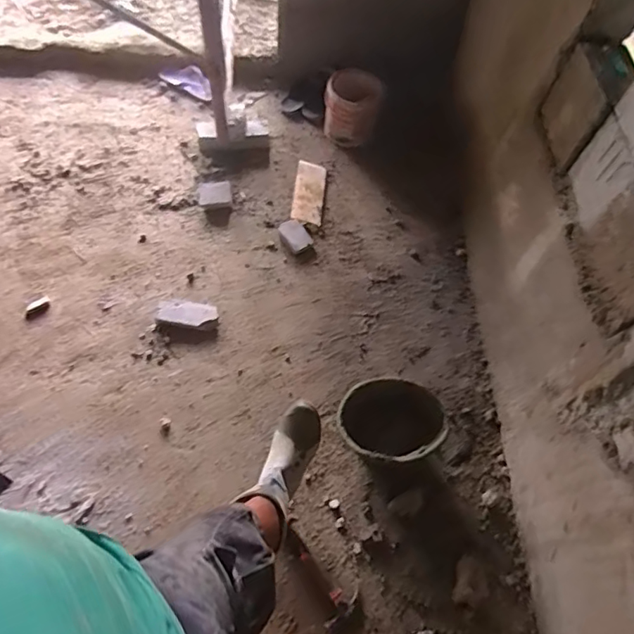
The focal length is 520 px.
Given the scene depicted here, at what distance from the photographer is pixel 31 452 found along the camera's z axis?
1.307m

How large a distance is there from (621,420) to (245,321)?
974 mm

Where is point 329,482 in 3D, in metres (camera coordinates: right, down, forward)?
(0.032, 0.423, 1.316)

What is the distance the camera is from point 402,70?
193.2 centimetres

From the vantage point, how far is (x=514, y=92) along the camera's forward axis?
1.388 m

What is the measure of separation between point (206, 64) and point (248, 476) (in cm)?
113.6

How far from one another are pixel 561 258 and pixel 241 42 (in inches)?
54.96

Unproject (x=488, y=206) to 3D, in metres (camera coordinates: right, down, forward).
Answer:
(0.506, -0.324, 1.546)

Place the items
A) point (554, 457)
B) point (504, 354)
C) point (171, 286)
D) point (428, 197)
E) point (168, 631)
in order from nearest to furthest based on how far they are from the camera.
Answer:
point (168, 631), point (554, 457), point (504, 354), point (171, 286), point (428, 197)

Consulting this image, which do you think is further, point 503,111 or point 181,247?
point 181,247

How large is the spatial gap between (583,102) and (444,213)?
0.683 meters

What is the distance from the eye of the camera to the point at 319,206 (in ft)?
5.608

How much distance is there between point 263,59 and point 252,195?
0.575m

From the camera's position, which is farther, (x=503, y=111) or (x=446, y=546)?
(x=503, y=111)

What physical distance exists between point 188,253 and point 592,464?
1212 millimetres

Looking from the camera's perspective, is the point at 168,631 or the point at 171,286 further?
the point at 171,286

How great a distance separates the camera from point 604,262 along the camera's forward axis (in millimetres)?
1025

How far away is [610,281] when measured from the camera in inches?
39.76

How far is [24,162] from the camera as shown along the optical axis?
1710 mm

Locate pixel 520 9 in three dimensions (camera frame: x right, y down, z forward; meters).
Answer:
(0.531, -0.802, 1.389)

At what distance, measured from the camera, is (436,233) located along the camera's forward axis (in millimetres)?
1700

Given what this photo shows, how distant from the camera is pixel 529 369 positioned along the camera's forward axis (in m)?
1.287

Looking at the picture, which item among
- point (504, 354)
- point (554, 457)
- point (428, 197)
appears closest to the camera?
point (554, 457)
